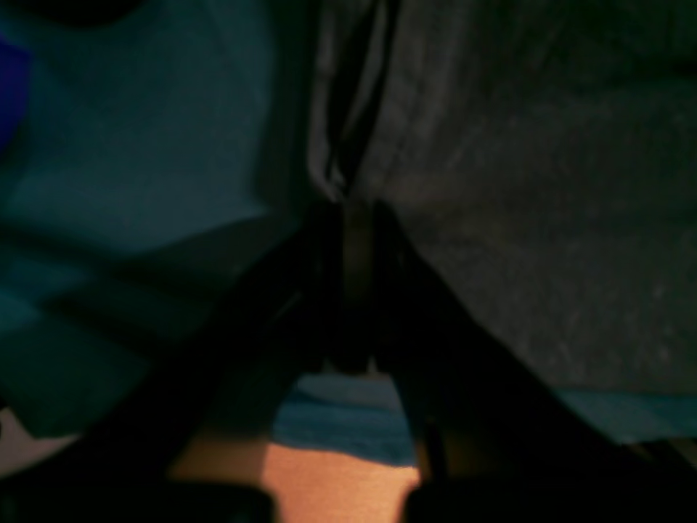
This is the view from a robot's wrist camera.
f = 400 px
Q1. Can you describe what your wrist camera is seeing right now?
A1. The view is dim, with dark gripper fingers reaching in from the bottom toward the middle. In front of them is dark grey fabric with a fold in it, lying over teal cloth. A bit of blue shows at the left edge, and a tan patch is visible at the bottom.

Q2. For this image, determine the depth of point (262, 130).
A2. Looking through the camera, point (262, 130) is about 10.4 cm away.

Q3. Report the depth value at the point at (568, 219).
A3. By my estimate, the point at (568, 219) is 11.3 cm from the camera.

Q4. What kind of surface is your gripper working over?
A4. The gripper is over layers of cloth, with a tan surface showing at the bottom.

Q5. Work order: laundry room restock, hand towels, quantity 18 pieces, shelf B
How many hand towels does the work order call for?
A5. The work order calls for 18 pieces.

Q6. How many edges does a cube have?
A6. A cube has twelve edges.

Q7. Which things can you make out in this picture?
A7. I can make out dark gripper fingers, dark grey fabric, teal fabric, a blue patch at the left edge and a tan surface.

